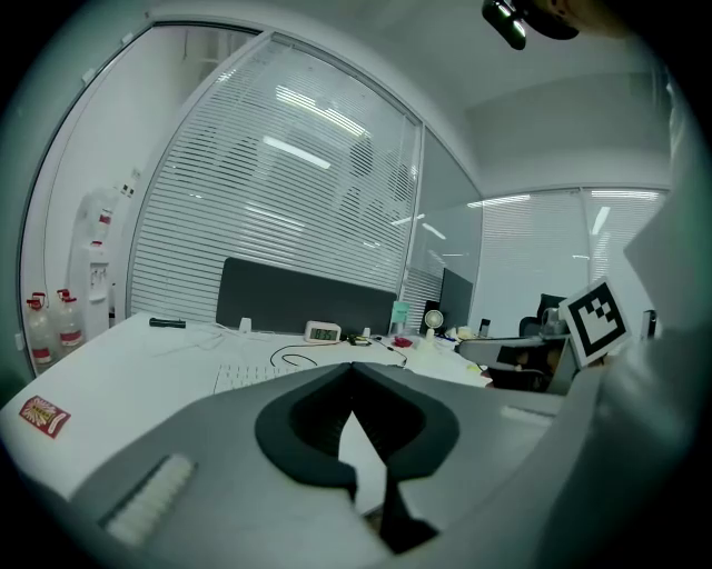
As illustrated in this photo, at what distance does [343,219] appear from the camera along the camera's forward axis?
76.0cm

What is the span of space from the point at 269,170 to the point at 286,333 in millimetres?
656

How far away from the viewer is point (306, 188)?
2.143 feet

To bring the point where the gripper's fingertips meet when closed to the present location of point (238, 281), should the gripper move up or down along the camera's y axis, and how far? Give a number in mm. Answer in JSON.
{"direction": "up", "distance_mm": 57}

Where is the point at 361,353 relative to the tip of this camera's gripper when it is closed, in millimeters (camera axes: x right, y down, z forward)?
(15, 222, 507)

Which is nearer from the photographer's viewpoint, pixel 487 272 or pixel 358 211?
pixel 358 211

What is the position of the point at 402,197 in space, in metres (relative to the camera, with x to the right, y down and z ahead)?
(0.295, -0.537, 0.964)

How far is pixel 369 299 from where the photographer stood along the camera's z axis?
0.805m

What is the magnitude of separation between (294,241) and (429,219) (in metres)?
0.965

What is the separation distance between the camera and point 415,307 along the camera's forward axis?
1.087 metres

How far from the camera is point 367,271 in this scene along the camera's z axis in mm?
863

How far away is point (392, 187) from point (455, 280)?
2.450 ft

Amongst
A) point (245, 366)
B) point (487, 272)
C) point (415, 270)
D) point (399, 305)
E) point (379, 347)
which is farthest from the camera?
point (487, 272)

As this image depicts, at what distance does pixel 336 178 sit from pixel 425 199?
697 millimetres

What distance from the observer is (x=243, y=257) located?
546 mm

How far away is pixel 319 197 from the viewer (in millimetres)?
690

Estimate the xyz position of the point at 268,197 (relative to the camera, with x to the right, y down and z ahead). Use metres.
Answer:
(-0.336, -0.334, 0.572)

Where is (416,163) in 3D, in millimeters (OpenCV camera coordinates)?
(441, -853, 1016)

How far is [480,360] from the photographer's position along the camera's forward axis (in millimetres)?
142

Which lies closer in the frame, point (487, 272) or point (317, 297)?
point (317, 297)

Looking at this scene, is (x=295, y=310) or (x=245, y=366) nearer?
(x=245, y=366)

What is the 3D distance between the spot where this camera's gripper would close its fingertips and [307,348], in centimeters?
51.4

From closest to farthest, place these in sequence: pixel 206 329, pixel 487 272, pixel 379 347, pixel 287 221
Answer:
pixel 206 329
pixel 287 221
pixel 379 347
pixel 487 272

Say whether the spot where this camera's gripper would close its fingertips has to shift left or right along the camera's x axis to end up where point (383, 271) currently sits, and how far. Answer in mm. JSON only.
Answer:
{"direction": "right", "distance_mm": 149}

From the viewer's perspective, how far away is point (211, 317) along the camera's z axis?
494mm

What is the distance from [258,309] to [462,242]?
5.529 ft

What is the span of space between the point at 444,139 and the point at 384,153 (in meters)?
0.919
